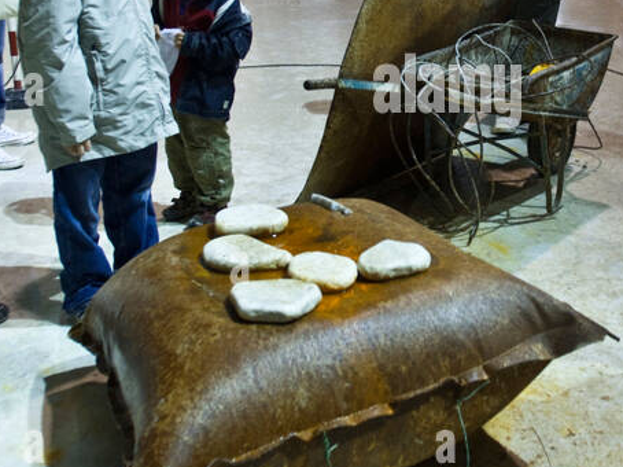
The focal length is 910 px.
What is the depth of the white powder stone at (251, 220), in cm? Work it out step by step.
Edges: (214, 220), (288, 220)
Actual size ≈ 19.4 cm
Apparent size = 288 - 214 = 74 px
Distance from the camera = focal length × actual size / apparent size = 910 × 19.4 / 74 = 238.6 cm
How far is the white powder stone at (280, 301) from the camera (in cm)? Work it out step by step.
Edges: (227, 301), (321, 298)
Actual size ≈ 20.1 cm
Apparent size = √((321 - 227)² + (301 - 298)²) = 94 px
Distance from the camera = focal length × actual size / apparent size = 910 × 20.1 / 94 = 194.6 cm
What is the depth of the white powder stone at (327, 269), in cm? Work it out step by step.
Edges: (287, 264), (357, 279)
Actual size ≈ 16.6 cm
Apparent size = √((357 - 287)² + (279 - 264)²) = 72 px
Distance from the camera = focal length × actual size / apparent size = 910 × 16.6 / 72 = 209.8 cm
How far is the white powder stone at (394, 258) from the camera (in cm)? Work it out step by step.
Edges: (357, 267), (430, 253)
Actual size ≈ 17.6 cm
Apparent size = √((430 - 357)² + (267 - 253)²) = 74 px
Distance from the camera = focal length × actual size / apparent size = 910 × 17.6 / 74 = 216.4 cm
